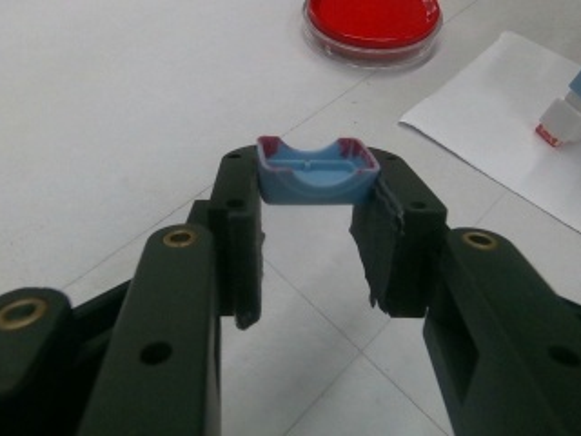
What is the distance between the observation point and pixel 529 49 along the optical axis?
230mm

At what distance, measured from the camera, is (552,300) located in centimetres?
6.3

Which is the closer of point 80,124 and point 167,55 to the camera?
point 80,124

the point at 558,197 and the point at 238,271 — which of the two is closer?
the point at 238,271

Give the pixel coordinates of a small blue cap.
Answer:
[316,169]

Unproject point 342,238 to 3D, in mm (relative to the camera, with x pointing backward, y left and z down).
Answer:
(-160, -21, 8)

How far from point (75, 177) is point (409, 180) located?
0.150 metres

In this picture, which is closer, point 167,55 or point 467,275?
point 467,275

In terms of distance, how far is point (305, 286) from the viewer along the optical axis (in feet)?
0.488

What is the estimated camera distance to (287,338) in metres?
0.138

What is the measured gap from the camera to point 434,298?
83 millimetres

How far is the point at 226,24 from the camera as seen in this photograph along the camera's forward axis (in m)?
0.241

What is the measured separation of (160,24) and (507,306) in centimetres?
25.1

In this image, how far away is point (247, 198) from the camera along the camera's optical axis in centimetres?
8.7

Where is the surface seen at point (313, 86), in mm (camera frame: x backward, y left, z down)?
(-211, -12, -70)

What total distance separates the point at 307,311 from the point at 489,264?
0.266ft

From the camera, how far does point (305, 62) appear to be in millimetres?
222

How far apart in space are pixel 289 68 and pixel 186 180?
92 millimetres
